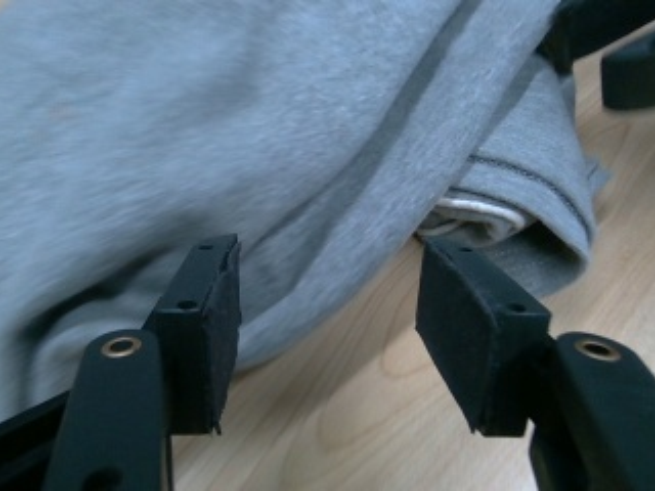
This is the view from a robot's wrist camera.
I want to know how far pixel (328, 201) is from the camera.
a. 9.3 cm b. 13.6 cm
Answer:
b.
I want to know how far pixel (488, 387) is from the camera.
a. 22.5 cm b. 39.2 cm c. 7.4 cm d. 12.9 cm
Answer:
c.
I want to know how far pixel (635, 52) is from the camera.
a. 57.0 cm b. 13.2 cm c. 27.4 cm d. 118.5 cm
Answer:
b.
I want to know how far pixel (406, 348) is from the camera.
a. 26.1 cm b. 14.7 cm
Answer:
b.
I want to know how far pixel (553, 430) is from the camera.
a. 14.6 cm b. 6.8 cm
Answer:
b.
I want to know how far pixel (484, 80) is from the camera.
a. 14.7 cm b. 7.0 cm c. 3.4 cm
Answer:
a.
